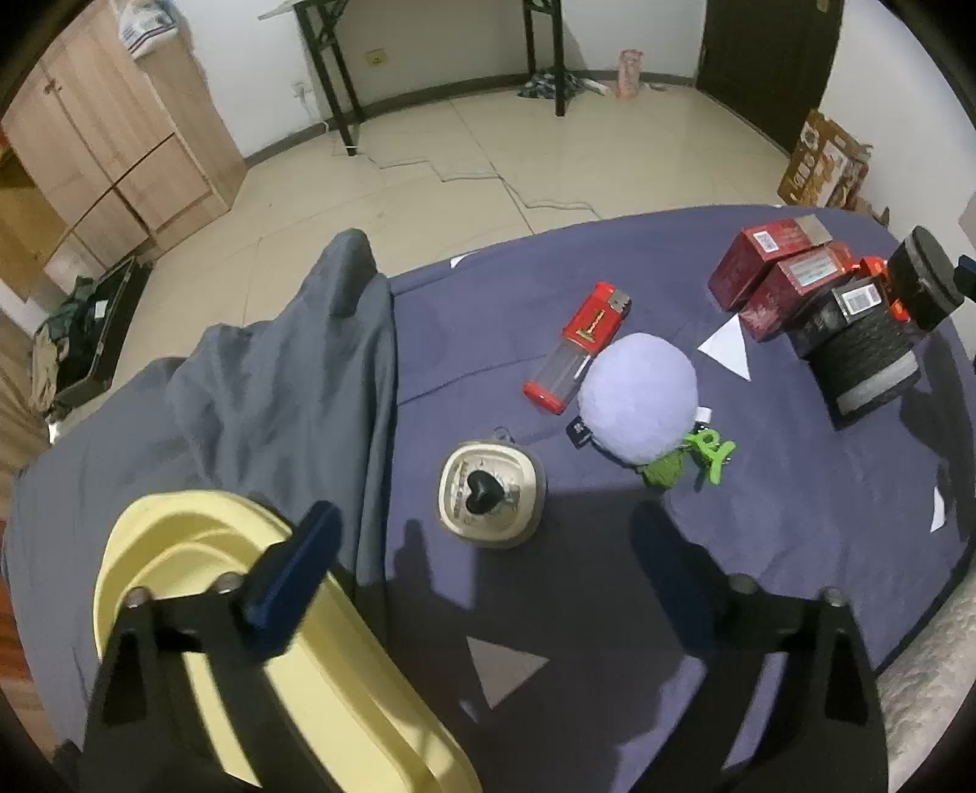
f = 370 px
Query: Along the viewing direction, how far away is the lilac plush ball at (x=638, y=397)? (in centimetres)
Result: 14.3 cm or so.
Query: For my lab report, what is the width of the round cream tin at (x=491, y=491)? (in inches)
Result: I'd put it at 1.7 in.
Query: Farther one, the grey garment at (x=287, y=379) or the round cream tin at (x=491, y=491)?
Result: The grey garment, by depth.
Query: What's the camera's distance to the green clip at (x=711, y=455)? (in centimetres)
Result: I'd say 14.4 cm.
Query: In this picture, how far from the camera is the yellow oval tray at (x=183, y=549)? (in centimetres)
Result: Looks like 14.3 cm.
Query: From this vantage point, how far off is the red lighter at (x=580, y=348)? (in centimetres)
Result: That's 18.3 cm.
